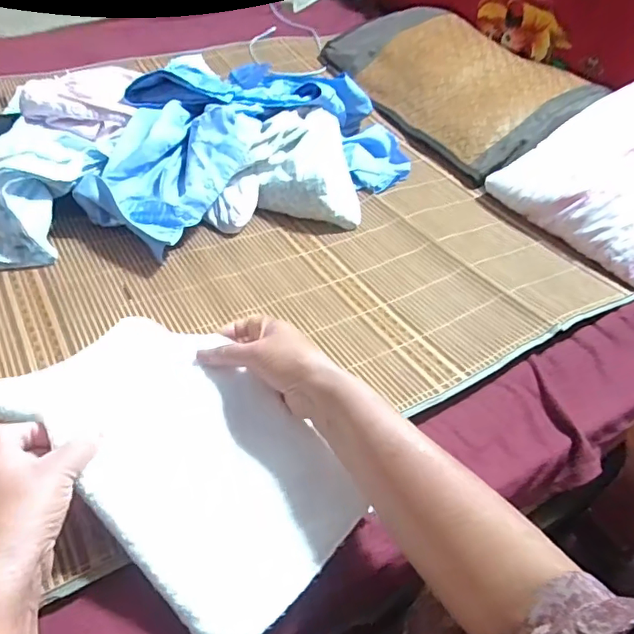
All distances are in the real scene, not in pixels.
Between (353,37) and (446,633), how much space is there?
3.992 ft

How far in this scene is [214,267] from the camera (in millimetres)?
707

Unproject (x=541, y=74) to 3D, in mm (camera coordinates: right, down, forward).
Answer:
(431, -466, 1038)

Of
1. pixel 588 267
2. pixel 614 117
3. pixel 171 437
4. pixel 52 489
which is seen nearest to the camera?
pixel 52 489

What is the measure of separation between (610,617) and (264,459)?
270mm

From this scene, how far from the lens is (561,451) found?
555mm

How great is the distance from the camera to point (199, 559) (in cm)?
40.0

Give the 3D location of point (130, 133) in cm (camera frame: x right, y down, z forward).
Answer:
(-27.5, -27.0, 79.1)

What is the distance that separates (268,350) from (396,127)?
72.1 centimetres

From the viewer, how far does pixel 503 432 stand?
0.548 meters

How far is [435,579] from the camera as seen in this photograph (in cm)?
37.1

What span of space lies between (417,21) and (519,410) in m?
1.011

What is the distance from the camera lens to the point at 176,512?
0.415 m

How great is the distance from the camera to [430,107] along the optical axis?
1.023 metres

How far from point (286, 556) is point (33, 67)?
1262mm

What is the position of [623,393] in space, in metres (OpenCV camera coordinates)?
(0.354, 0.088, 0.618)

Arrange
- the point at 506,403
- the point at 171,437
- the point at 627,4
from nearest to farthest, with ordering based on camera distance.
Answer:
the point at 171,437 < the point at 506,403 < the point at 627,4

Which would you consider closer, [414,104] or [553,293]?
[553,293]

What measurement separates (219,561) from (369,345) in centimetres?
29.5

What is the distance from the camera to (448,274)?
71.8 cm

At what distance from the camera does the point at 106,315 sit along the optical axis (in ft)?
2.030

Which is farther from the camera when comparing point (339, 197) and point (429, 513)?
point (339, 197)

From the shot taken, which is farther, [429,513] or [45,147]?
[45,147]
